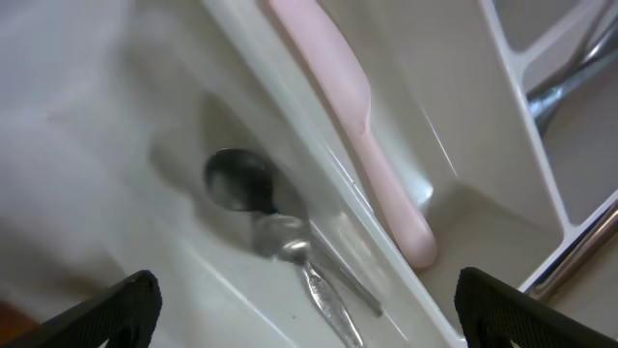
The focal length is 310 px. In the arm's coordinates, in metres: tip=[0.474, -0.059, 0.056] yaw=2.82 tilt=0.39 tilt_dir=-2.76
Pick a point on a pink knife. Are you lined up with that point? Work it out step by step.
Pink knife: at (362, 127)
Where the gripper would land: (269, 219)
Error right in the picture ≈ 0.047 m
Error up in the picture ≈ 0.044 m
Picture right, in the arm's axes = (cos(yaw), sin(yaw)) = (cos(2.82), sin(2.82)) = (-0.949, 0.316)
Picture up, in the arm's axes = (-sin(yaw), cos(yaw)) = (-0.316, -0.949)
Move = error right × picture right + error up × picture up = 0.047 × (-0.949, 0.316) + 0.044 × (-0.316, -0.949) = (-0.059, -0.027) m
New position = tip + move = (0.474, -0.059) + (-0.059, -0.027) = (0.415, -0.086) m
Distance to move = √((-0.059)² + (-0.027)²) = 0.065 m
Lined up (within 0.02 m)? 0.065 ≥ 0.02, so no
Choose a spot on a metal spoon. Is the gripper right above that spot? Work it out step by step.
Metal spoon: at (237, 181)
Where the gripper would land: (269, 219)
Error right in the picture ≈ -0.014 m
Error up in the picture ≈ 0.021 m
Picture right, in the arm's axes = (cos(yaw), sin(yaw)) = (cos(2.82), sin(2.82)) = (-0.949, 0.316)
Picture up, in the arm's axes = (-sin(yaw), cos(yaw)) = (-0.316, -0.949)
Move = error right × picture right + error up × picture up = -0.014 × (-0.949, 0.316) + 0.021 × (-0.316, -0.949) = (0.007, -0.024) m
New position = tip + move = (0.474, -0.059) + (0.007, -0.024) = (0.481, -0.083) m
Distance to move = √(0.007² + (-0.024)²) = 0.025 m
Lined up (within 0.02 m)? 0.025 ≥ 0.02, so no
